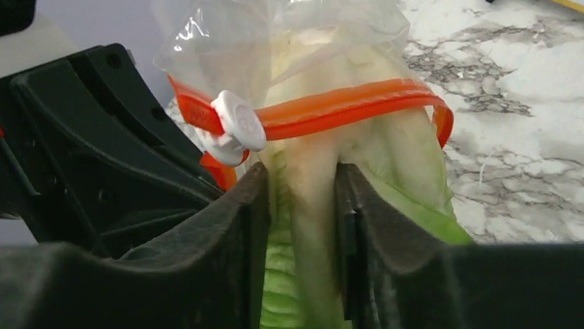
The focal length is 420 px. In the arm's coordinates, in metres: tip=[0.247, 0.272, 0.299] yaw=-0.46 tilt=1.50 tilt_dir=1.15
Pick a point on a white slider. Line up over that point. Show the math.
White slider: at (243, 137)
Where the gripper would land: (304, 170)
Error right in the image ≈ 0.001 m
Error up in the image ≈ -0.006 m, after correcting for the viewing angle (in raw pixels, the point is above the landing spot)
Image right, in the arm's axes = (cos(yaw), sin(yaw)) = (cos(-0.46), sin(-0.46)) = (0.896, -0.444)
Image up, in the arm's axes = (-sin(yaw), cos(yaw)) = (0.444, 0.896)
Move = error right × image right + error up × image up = 0.001 × (0.896, -0.444) + (-0.006) × (0.444, 0.896) = (-0.002, -0.006) m
Goal = tip + move = (0.247, 0.272) + (-0.002, -0.006) = (0.245, 0.266) m
Length of the move = √((-0.002)² + (-0.006)²) = 0.006 m
Already lined up (within 0.02 m)? 0.006 < 0.02, so yes
